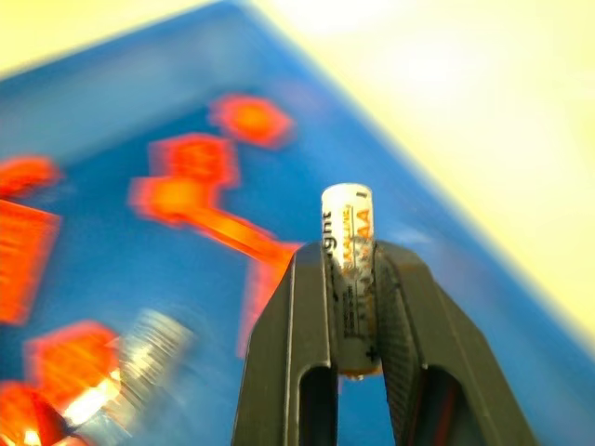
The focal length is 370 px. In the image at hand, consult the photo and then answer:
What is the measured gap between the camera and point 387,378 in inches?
2.94

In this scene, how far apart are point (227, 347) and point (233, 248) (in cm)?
5.1

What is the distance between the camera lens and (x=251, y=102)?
0.233 meters

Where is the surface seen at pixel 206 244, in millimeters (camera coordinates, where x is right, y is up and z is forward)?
(-45, -12, 194)

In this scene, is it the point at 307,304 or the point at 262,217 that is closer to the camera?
the point at 307,304

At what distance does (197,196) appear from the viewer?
205 millimetres

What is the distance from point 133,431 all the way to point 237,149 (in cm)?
15.2

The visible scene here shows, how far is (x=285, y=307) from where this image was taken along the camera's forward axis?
0.070 metres

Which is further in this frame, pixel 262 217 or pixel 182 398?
pixel 262 217

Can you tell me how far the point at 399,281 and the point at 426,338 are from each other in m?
0.014

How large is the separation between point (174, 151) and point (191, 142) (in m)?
0.012

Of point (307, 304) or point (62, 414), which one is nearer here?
point (307, 304)

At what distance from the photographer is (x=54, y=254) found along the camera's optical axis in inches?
7.79

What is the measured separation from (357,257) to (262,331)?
31 mm

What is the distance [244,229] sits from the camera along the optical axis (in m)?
0.195

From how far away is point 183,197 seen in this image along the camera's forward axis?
205 millimetres

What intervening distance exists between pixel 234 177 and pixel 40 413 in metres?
0.142

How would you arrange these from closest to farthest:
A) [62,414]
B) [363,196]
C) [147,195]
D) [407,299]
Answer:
[407,299]
[363,196]
[62,414]
[147,195]

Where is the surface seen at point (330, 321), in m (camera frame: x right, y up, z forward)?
(0.007, -0.018, 0.065)

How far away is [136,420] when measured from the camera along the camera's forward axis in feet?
0.510

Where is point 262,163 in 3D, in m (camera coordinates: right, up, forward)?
(-0.018, 0.035, 0.215)

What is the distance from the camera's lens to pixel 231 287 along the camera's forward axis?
18.3cm

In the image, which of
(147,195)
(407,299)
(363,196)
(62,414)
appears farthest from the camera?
(147,195)
